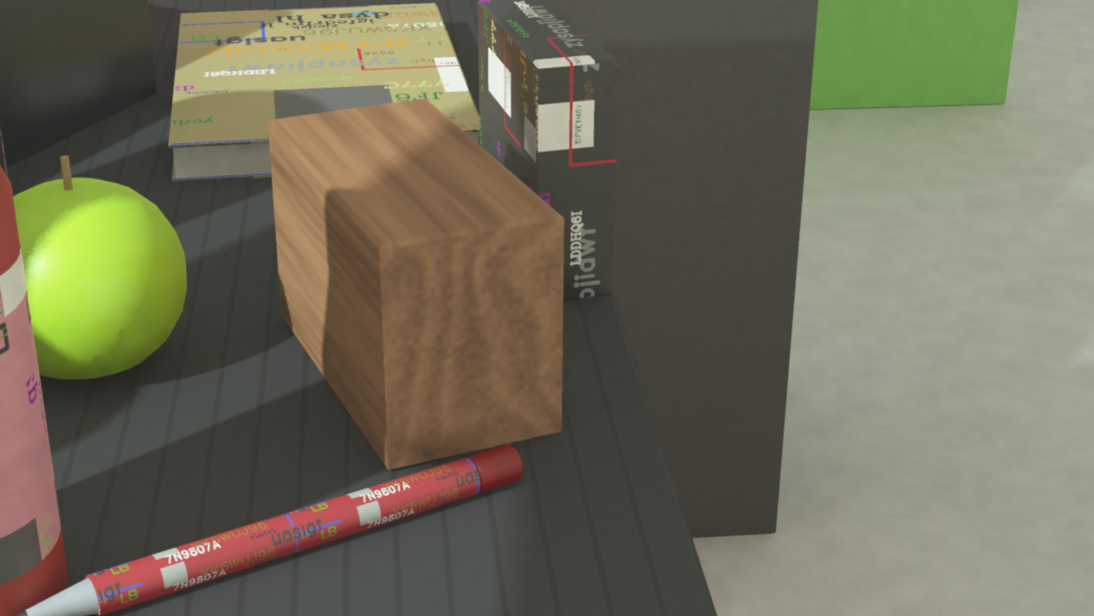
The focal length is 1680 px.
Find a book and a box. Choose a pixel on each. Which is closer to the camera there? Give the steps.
Book: at (302, 77), depth ~ 73.3 cm
Box: at (554, 125), depth ~ 54.2 cm
Comparison: 54.2 < 73.3
Closer to the camera: box
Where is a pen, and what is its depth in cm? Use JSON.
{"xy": [282, 535], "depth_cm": 43.0}
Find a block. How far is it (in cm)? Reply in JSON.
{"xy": [419, 280], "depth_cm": 45.1}
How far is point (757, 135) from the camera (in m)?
1.84
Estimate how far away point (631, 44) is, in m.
1.78
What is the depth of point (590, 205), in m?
0.56
